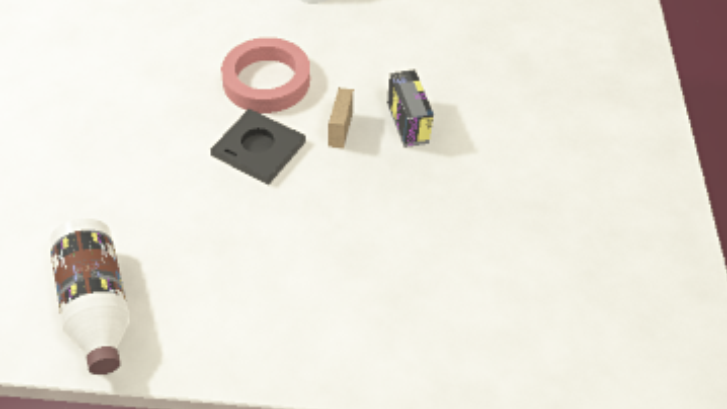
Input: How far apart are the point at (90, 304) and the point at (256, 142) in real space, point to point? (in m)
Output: 0.300
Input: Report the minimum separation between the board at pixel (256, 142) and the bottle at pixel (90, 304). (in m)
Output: 0.160
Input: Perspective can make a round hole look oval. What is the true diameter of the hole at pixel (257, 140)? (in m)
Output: 0.039
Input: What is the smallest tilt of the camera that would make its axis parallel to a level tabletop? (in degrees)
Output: 52
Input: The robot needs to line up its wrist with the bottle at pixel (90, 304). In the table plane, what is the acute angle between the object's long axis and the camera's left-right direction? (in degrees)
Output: 70
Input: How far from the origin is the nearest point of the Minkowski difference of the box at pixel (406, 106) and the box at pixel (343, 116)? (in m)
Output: 0.045
